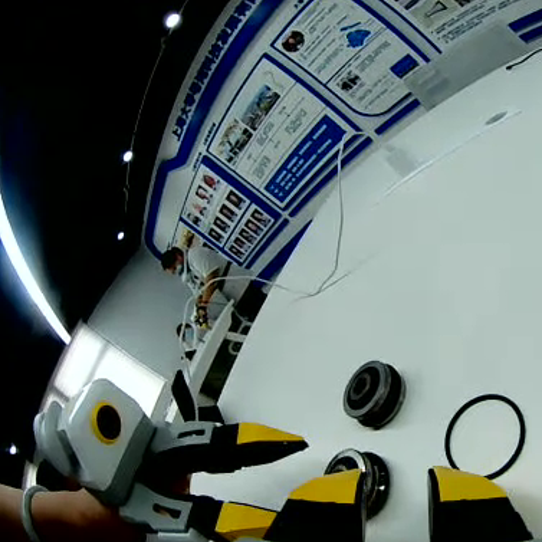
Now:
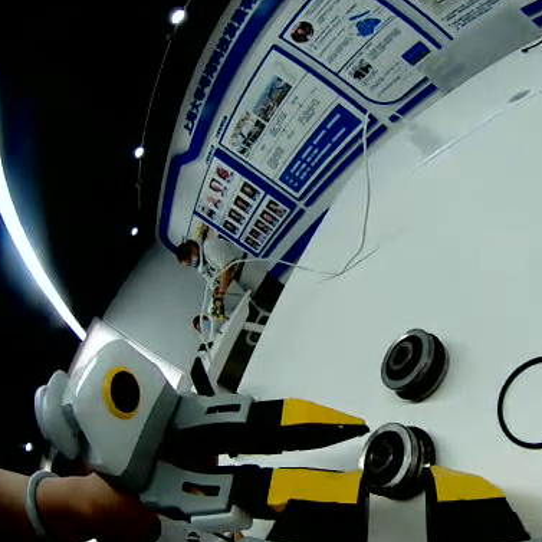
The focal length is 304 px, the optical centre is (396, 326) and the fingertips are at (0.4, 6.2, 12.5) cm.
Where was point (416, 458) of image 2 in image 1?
[371, 482]
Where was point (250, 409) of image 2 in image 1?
[213, 432]
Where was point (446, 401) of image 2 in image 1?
[400, 430]
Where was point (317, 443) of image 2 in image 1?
[267, 460]
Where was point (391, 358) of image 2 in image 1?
[352, 388]
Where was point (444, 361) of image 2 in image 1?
[401, 392]
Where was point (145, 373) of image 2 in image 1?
[126, 407]
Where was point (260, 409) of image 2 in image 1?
[221, 431]
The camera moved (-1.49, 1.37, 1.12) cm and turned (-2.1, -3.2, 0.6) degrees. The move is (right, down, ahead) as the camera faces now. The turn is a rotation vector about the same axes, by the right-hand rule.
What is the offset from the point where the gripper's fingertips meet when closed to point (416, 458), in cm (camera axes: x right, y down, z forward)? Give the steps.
Match in image 1: (371, 482)
Lens distortion: too large to triangulate
Depth by eye ≈ 13.9 cm
Right of the camera ≈ 1.0 cm
Down from the camera ≈ 6.5 cm
Offset = (right, down, depth) - fingertips = (1.0, 6.5, 13.9) - (0.4, 6.2, 12.5) = (0.6, 0.3, 1.4) cm
If I closed now, would that point be between the fingertips? maybe
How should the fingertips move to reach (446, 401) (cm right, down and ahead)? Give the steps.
Match in image 1: (400, 430)
Lens distortion: small
With the camera's turn undone = (400, 430) rotated by (2.1, 3.2, -0.6) degrees = (418, 418)
Disparity in x = 418 - 446 = -28 px
Pixels from centre = 418 - 396 = 22 px
Depth = (focal length × move right - pixels from centre × move ahead) / disparity = (304 × (-1.49) - 22 × 1.12) / (-28) = (-452.96 - 24.64) / (-28) = -477.6 / (-28) = 17.1 cm
Right of the camera ≈ 2.9 cm
Down from the camera ≈ 4.4 cm
Offset = (right, down, depth) - fingertips = (2.9, 4.4, 17.1) - (0.4, 6.2, 12.5) = (2.5, -1.8, 4.6) cm
If I closed now, would that point be between the fingertips? no
